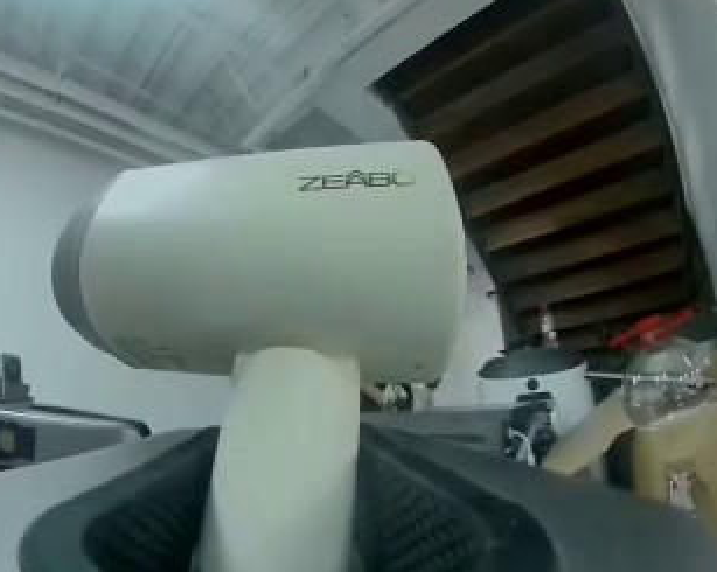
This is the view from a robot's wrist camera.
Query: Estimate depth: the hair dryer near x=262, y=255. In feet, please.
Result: 0.3 feet.
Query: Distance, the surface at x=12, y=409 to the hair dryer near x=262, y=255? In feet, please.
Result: 0.7 feet.
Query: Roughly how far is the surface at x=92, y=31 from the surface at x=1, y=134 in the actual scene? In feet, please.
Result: 2.7 feet.
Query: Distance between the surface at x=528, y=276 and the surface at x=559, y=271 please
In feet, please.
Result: 0.8 feet.
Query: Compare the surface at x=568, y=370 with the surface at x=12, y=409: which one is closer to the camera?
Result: The surface at x=12, y=409.
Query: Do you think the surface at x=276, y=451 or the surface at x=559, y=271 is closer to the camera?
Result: The surface at x=276, y=451.
